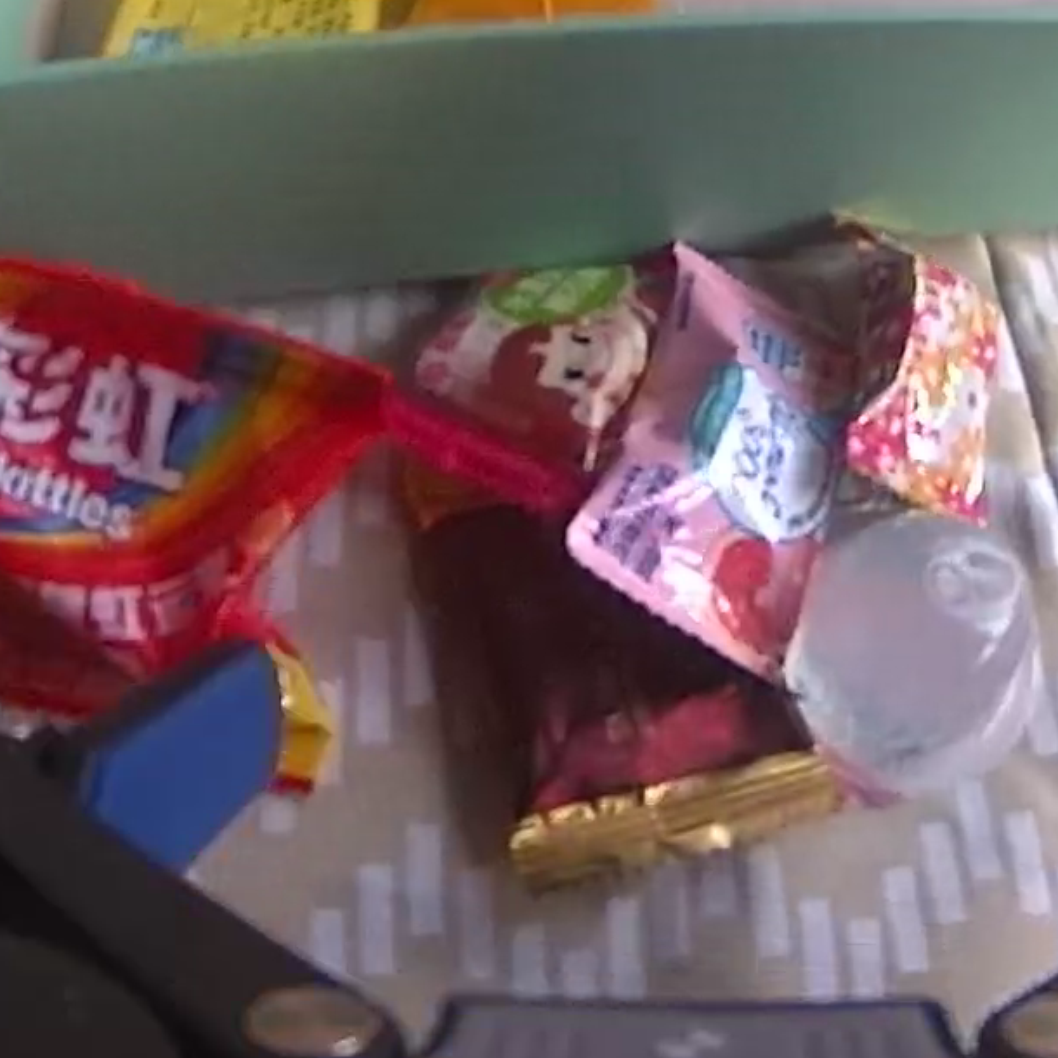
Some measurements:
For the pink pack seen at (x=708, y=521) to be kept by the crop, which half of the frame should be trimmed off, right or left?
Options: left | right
left

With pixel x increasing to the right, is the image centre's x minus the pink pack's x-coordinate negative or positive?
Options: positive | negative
negative

